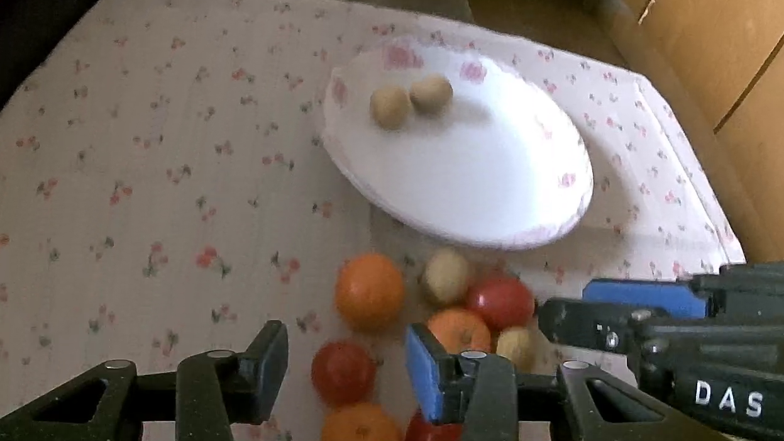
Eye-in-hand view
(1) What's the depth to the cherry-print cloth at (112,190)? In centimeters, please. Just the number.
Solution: 24.0
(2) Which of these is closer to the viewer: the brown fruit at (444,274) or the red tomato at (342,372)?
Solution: red tomato
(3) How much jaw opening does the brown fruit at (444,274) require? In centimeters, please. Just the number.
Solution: 2.6
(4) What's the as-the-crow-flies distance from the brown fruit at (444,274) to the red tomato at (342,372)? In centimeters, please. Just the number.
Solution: 7.3
